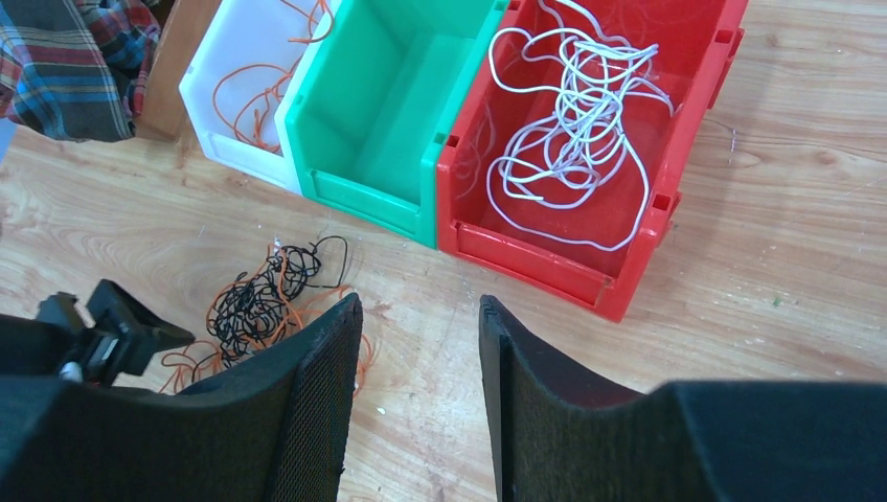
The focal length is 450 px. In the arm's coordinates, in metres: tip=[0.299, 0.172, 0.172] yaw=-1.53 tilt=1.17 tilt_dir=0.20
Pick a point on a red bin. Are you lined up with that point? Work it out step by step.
Red bin: at (592, 276)
Spot straight below the gripper: (515, 342)
Offset right in the image ≈ 0.052 m
Offset up in the image ≈ 0.031 m
Image right, in the arm's axes = (cos(yaw), sin(yaw)) = (cos(-1.53), sin(-1.53)) = (0.041, -0.999)
Image up, in the arm's axes = (-sin(yaw), cos(yaw)) = (0.999, 0.041)
Move = offset right × image right + offset up × image up = 0.052 × (0.041, -0.999) + 0.031 × (0.999, 0.041) = (0.033, -0.051) m
New position = tip + move = (0.299, 0.172) + (0.033, -0.051) = (0.332, 0.121) m
Length of the move = √(0.033² + (-0.051)²) = 0.061 m
Lined up (within 0.02 m)? 0.061 ≥ 0.02, so no
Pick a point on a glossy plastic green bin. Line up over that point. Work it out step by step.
Glossy plastic green bin: at (392, 70)
Spot straight below the gripper: (515, 342)
Offset right in the image ≈ -0.088 m
Offset up in the image ≈ 0.219 m
Image right, in the arm's axes = (cos(yaw), sin(yaw)) = (cos(-1.53), sin(-1.53)) = (0.041, -0.999)
Image up, in the arm's axes = (-sin(yaw), cos(yaw)) = (0.999, 0.041)
Move = offset right × image right + offset up × image up = -0.088 × (0.041, -0.999) + 0.219 × (0.999, 0.041) = (0.215, 0.097) m
New position = tip + move = (0.299, 0.172) + (0.215, 0.097) = (0.514, 0.269) m
Length of the move = √(0.215² + 0.097²) = 0.236 m
Already lined up (within 0.02 m)? 0.236 ≥ 0.02, so no
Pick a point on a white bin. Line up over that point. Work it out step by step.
White bin: at (253, 26)
Spot straight below the gripper: (515, 342)
Offset right in the image ≈ -0.200 m
Offset up in the image ≈ 0.262 m
Image right, in the arm's axes = (cos(yaw), sin(yaw)) = (cos(-1.53), sin(-1.53)) = (0.041, -0.999)
Image up, in the arm's axes = (-sin(yaw), cos(yaw)) = (0.999, 0.041)
Move = offset right × image right + offset up × image up = -0.200 × (0.041, -0.999) + 0.262 × (0.999, 0.041) = (0.254, 0.211) m
New position = tip + move = (0.299, 0.172) + (0.254, 0.211) = (0.553, 0.383) m
Length of the move = √(0.254² + 0.211²) = 0.330 m
Already lined up (within 0.02 m)? 0.330 ≥ 0.02, so no
